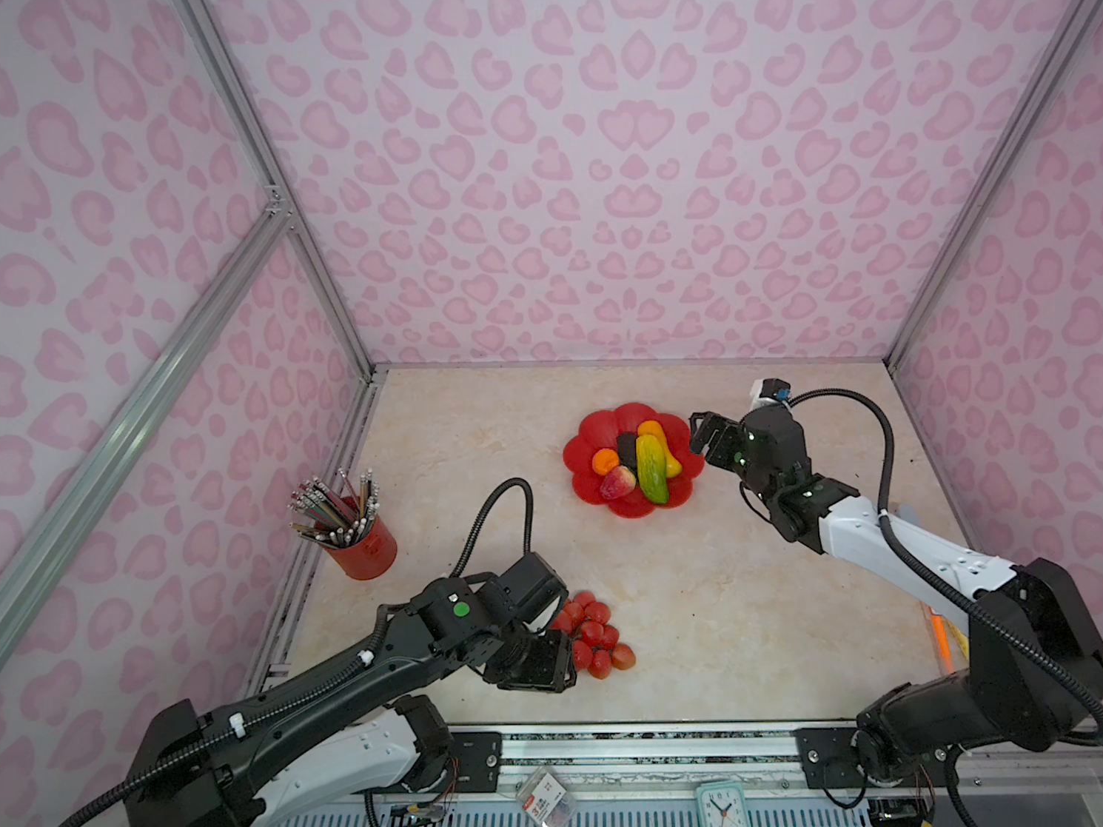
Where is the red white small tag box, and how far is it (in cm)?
(544, 788), 70.7 cm
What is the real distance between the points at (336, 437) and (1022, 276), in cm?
130.4
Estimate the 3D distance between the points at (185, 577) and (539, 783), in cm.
54.9
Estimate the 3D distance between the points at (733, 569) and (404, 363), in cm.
84.0
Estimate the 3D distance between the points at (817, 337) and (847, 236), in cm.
24.5
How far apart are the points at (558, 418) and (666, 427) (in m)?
0.222
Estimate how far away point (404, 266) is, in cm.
107.8
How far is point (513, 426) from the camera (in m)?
1.128
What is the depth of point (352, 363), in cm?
122.0
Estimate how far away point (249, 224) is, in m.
0.885
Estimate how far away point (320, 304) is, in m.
1.092
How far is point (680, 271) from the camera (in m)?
1.095
